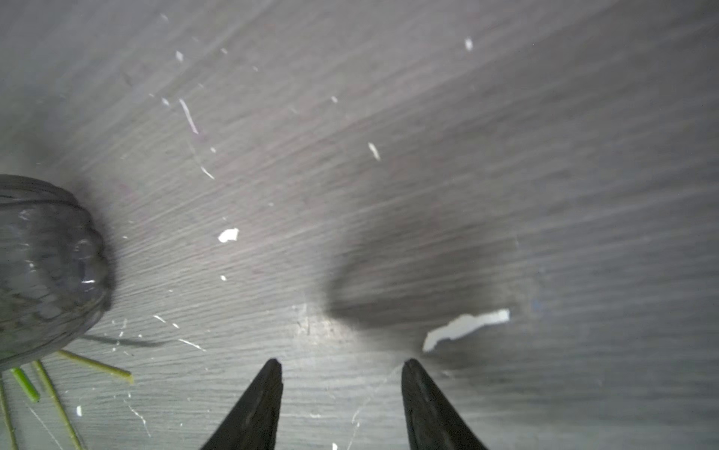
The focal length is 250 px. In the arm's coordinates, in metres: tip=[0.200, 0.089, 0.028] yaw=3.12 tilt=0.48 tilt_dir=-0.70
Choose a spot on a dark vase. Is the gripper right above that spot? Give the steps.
Dark vase: at (53, 263)
Going straight down, the gripper lands at: (358, 341)
Offset right in the picture ≈ -0.167 m
Offset up in the picture ≈ 0.023 m
Picture right, in the arm's axes = (cos(yaw), sin(yaw)) = (cos(3.12), sin(3.12)) = (-1.000, 0.022)
Picture up, in the arm's axes = (-sin(yaw), cos(yaw)) = (-0.022, -1.000)
Move = offset right × picture right + offset up × picture up = -0.167 × (-1.000, 0.022) + 0.023 × (-0.022, -1.000) = (0.166, -0.027) m
Target = tip + move = (0.200, 0.089) + (0.166, -0.027) = (0.366, 0.062) m
Length of the move = √(0.166² + (-0.027)²) = 0.168 m
Lined up (within 0.02 m)? 0.168 ≥ 0.02, so no
